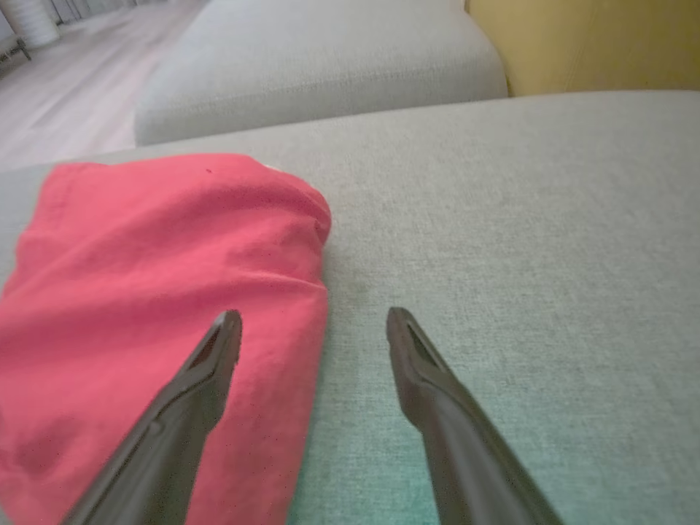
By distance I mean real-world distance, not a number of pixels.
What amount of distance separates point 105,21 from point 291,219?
3.784m

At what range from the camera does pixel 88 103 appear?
153.5 cm

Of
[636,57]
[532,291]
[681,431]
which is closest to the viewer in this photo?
[681,431]

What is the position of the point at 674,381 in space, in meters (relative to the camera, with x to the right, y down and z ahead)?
(0.126, 0.046, 0.146)

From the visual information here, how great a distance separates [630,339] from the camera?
0.520ft

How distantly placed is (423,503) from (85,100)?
2.101 meters

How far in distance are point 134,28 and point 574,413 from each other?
3293mm

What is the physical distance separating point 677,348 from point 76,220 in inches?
10.30

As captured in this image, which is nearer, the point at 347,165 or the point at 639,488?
the point at 639,488

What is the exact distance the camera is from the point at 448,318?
16.7 cm

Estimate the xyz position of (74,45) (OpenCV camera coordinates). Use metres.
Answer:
(-1.927, -1.534, 2.365)

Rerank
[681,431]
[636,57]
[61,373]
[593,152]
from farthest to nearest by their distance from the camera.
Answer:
[636,57], [593,152], [681,431], [61,373]

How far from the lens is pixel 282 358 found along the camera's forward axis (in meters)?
0.122

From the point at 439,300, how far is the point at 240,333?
0.105 meters

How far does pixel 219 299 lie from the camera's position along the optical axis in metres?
0.127

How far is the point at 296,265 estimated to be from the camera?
150 mm

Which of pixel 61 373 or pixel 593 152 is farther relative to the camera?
pixel 593 152

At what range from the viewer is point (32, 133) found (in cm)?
139.3

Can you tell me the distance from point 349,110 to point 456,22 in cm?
23.1

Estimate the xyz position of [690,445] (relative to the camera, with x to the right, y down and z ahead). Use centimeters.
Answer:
(12.1, 6.5, 13.0)

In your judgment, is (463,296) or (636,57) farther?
(636,57)

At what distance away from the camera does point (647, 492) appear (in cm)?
12.1

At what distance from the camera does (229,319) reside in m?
0.096
